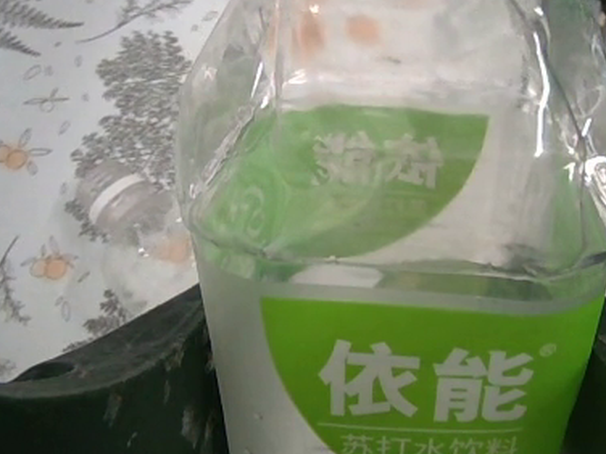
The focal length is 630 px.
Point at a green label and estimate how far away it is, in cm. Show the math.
Pixel: (447, 404)
Edge pixels: (298, 408), (569, 409)
Size in the image = sqrt((569 - 298)**2 + (409 - 408)**2) = 271 px
True size ~ 3.6 cm
Distance from the camera = focal length * true size / size in the image = 630 * 3.6 / 271 = 8.4 cm
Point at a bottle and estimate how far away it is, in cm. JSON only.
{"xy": [403, 184], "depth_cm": 7.0}
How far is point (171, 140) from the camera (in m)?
0.339
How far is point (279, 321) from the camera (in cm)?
7.3
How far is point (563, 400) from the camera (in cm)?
8.3
